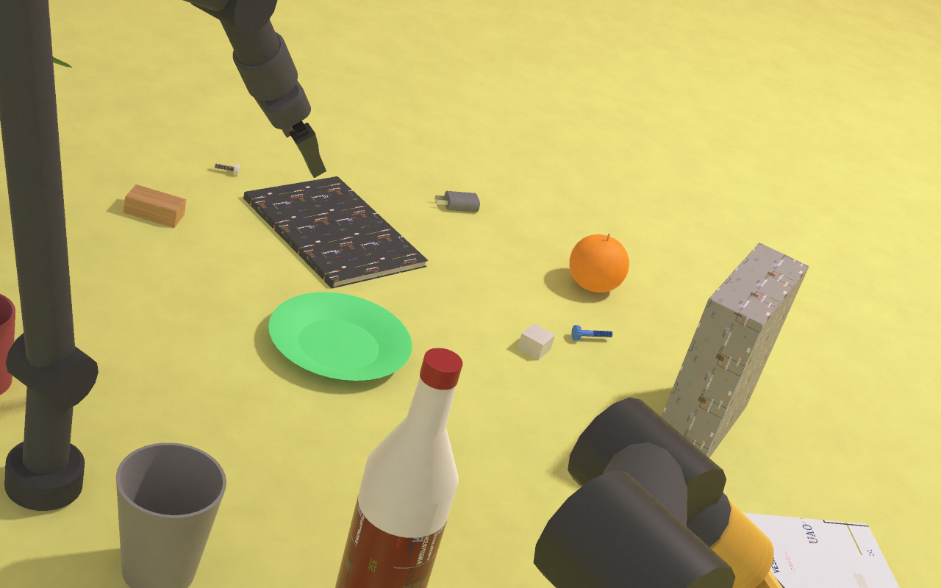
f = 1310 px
Which is farther out, the cup seen at (169, 492) or the charger seen at (459, 201)? Reply in plain English.
Between the cup seen at (169, 492) and the charger seen at (459, 201), the greater distance from the camera belongs to the charger.
Which is the closer of the two, the book seen at (334, 231) or the bottle seen at (406, 489)? Reply in plain English.
Of the book seen at (334, 231) and the bottle seen at (406, 489), the shallower in depth is the bottle.
distance from camera to the surface at (662, 468)? [meters] Reply in plain English.
The estimated depth of the surface at (662, 468) from the camera is 0.93 metres.
Work out how much farther the surface at (811, 229) lies from the camera than the surface at (442, 564) does. [meters] Reply in plain English.
How much farther the surface at (811, 229) is than the surface at (442, 564) from the camera: 0.76 metres.
Straight-line distance, the surface at (811, 229) to the cup seen at (169, 492)? [meters] Reply in plain English.
Straight-line distance, the surface at (811, 229) to the cup seen at (169, 492): 1.19 metres.
Depth-wise, the surface at (844, 572) or the surface at (589, 273): which comes first? Reply in plain English.
Of the surface at (589, 273) and the surface at (844, 572), the one nearer the lens is the surface at (844, 572).
